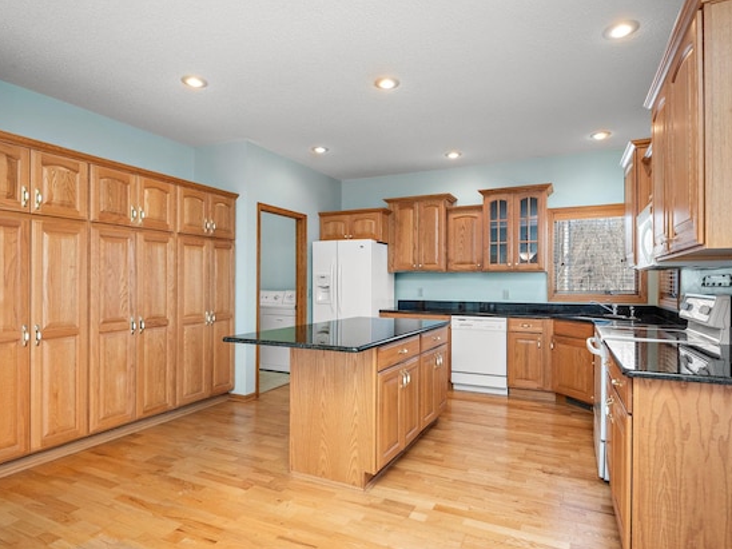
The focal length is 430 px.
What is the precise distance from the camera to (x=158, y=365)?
3.70 metres

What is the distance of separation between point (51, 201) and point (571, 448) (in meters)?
4.08

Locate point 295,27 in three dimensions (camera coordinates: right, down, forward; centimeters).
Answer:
(-40, -139, 243)

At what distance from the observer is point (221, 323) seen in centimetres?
432

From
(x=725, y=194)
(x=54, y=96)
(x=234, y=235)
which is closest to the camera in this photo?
(x=725, y=194)

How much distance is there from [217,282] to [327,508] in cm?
260

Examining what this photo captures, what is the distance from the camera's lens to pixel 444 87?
125 inches

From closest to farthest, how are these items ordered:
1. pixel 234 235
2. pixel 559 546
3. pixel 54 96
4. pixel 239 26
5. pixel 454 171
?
pixel 559 546
pixel 239 26
pixel 54 96
pixel 234 235
pixel 454 171

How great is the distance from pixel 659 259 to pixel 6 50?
411cm

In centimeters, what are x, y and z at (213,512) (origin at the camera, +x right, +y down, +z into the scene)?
(-82, 127, 231)

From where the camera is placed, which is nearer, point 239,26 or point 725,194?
point 725,194

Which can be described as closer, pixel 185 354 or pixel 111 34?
pixel 111 34

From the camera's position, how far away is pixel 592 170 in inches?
190

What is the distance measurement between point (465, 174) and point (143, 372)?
4.17 m

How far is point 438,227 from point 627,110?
2.28 m

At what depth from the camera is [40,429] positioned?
9.40 feet

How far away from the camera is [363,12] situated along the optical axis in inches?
90.4

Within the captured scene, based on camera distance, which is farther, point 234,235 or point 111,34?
point 234,235

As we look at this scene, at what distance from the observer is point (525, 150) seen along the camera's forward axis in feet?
15.5

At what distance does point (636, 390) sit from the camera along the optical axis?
5.43 feet

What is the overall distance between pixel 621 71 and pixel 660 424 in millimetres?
2410

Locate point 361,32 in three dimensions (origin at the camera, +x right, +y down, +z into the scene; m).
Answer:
(-0.03, -1.39, 2.48)

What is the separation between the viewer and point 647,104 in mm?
2436
